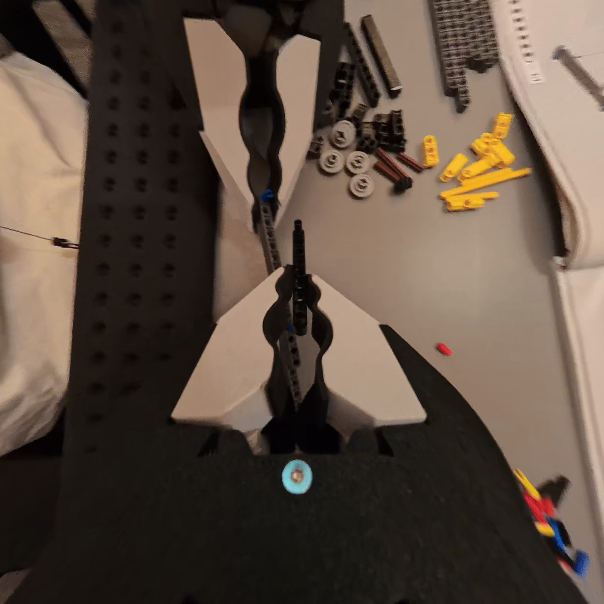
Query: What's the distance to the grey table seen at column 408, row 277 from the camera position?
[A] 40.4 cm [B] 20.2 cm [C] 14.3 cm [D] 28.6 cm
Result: [B]
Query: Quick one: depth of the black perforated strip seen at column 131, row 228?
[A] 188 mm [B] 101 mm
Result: [A]
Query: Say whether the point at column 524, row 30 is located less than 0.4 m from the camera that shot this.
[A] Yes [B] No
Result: [A]
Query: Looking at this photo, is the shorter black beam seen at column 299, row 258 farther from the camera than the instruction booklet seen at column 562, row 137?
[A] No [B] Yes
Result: [A]
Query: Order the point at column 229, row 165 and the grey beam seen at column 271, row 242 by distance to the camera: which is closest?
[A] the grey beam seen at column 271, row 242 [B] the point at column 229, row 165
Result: [B]
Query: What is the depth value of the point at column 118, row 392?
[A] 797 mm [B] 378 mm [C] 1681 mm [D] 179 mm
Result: [D]
